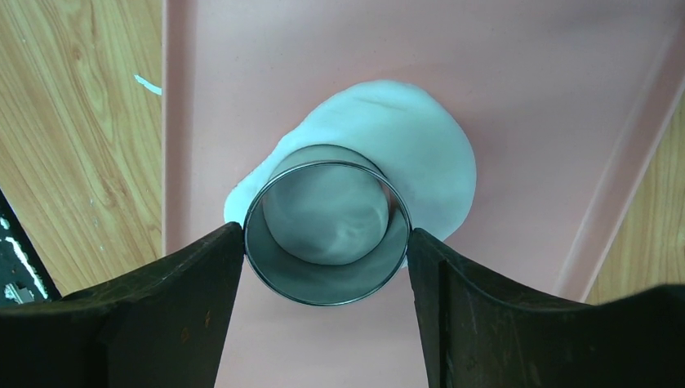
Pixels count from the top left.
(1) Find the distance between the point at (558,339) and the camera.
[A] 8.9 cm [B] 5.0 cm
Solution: B
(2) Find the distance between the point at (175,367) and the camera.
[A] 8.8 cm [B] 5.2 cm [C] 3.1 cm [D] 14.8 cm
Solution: A
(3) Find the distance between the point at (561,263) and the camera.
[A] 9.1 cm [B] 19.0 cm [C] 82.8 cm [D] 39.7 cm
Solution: B
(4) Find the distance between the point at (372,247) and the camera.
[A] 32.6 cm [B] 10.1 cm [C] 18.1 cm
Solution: C
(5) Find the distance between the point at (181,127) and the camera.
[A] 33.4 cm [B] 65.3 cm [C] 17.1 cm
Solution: C
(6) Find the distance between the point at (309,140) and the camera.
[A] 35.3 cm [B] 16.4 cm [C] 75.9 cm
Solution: B
